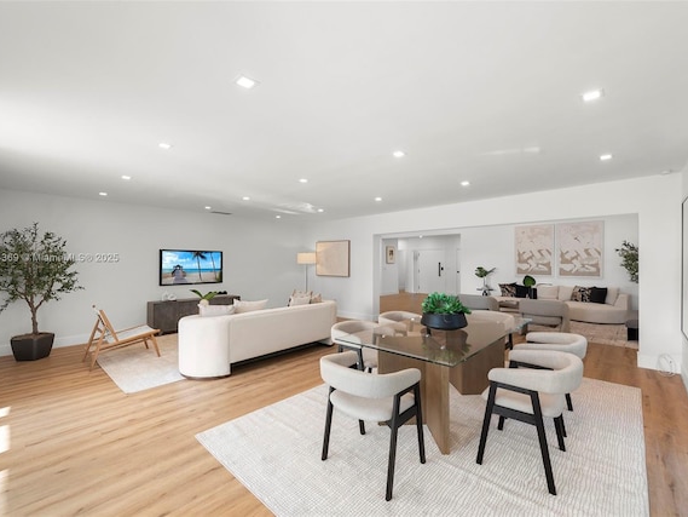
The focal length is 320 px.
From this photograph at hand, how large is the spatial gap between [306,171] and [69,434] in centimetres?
332

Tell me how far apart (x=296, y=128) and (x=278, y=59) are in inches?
36.9

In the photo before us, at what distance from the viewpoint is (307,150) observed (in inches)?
127

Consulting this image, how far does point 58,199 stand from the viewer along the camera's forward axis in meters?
5.48

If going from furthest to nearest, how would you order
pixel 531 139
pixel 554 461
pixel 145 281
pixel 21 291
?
pixel 145 281 > pixel 21 291 > pixel 531 139 > pixel 554 461

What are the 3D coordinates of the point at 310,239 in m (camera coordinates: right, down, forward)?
(-0.93, -0.54, 9.05)

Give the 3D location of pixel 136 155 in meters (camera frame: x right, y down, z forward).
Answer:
(-2.14, -1.06, 3.40)

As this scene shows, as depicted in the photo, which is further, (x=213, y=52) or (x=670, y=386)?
(x=670, y=386)

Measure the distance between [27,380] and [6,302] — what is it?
67.6 inches

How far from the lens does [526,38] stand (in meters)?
1.57

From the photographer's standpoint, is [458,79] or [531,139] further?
[531,139]

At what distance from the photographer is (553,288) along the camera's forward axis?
309 inches

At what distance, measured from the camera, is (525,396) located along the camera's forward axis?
87.0 inches

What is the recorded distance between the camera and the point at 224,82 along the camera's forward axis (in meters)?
2.00

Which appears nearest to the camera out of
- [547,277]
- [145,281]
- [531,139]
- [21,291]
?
[531,139]

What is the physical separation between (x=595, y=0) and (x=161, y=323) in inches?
276

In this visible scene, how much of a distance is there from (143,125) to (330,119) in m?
1.52

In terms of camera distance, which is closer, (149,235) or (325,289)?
(149,235)

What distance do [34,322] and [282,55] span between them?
18.7 ft

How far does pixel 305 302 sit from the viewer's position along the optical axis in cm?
517

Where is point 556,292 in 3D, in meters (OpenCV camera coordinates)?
(5.22, 0.83, 7.81)

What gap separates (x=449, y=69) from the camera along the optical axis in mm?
1837

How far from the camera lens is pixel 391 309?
9144 mm
